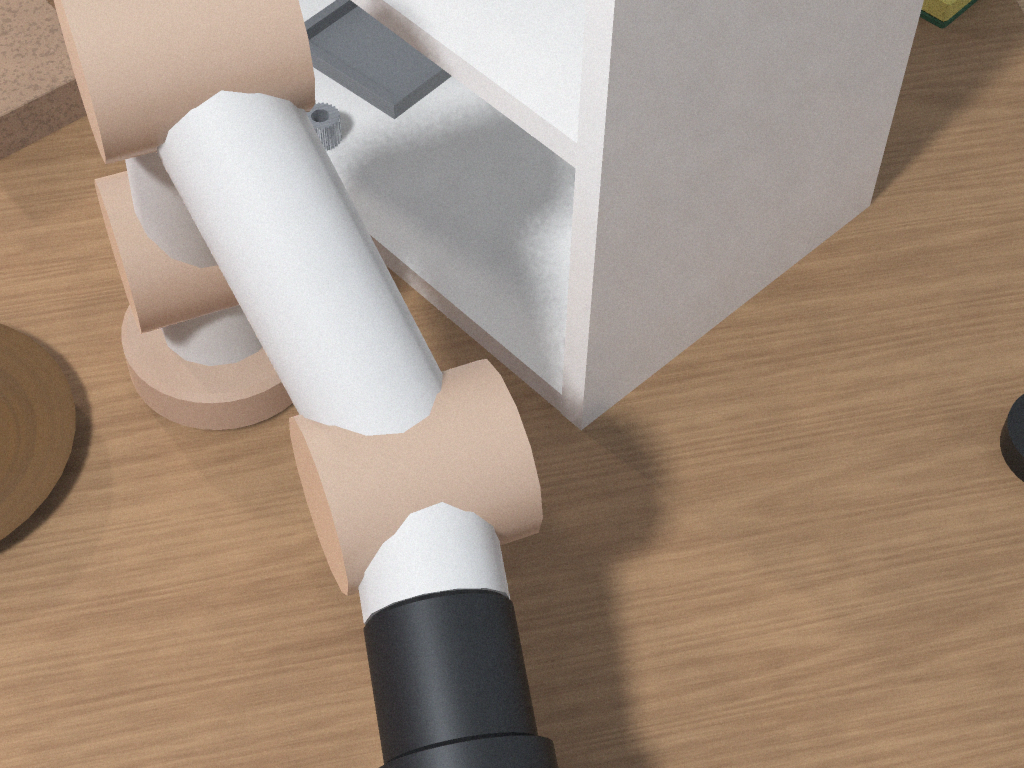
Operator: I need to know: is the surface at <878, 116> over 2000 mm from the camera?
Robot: No.
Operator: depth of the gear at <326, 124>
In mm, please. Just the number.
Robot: 1130
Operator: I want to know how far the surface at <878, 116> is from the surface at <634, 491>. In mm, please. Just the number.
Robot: 288
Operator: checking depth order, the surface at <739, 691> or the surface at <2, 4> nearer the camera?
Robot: surface at <739, 691>
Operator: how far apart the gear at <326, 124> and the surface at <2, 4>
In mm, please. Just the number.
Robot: 269
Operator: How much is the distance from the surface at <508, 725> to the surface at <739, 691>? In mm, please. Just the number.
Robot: 213
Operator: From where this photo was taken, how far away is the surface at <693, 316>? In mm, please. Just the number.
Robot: 1044
